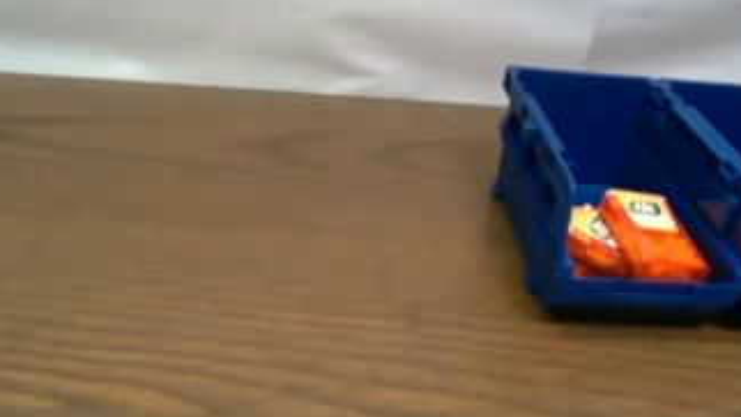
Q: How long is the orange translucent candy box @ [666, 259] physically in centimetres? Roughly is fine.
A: around 5 cm
